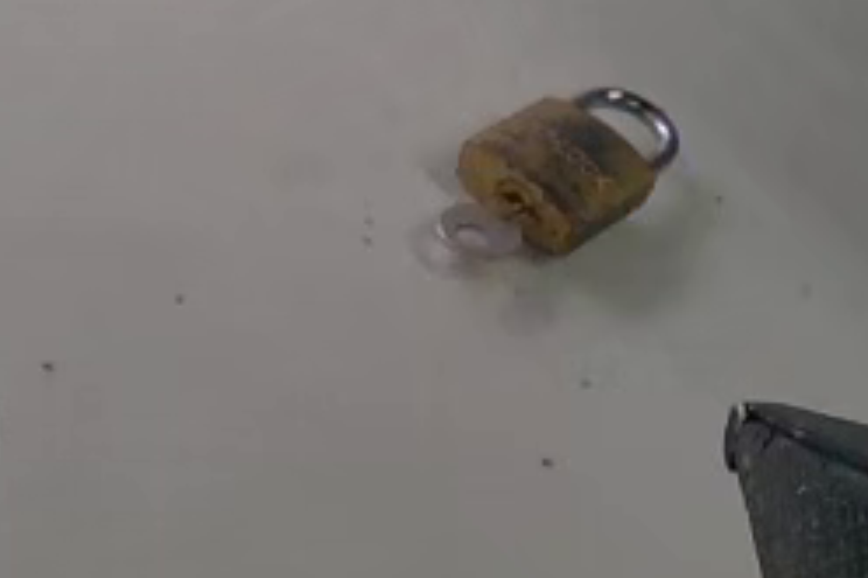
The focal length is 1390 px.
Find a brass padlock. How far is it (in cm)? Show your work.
Position in the image: (551, 176)
Opposite edges: (521, 111), (586, 239)
Apparent span = √((586 − 521)² + (239 − 111)²) = 144 px
Real span ≈ 2.4 cm
Depth = focal length × real span ÷ apparent span = 1390 × 2.4 ÷ 144 = 23.2 cm
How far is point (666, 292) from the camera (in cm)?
22.7
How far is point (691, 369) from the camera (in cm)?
21.9
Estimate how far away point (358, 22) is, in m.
0.24
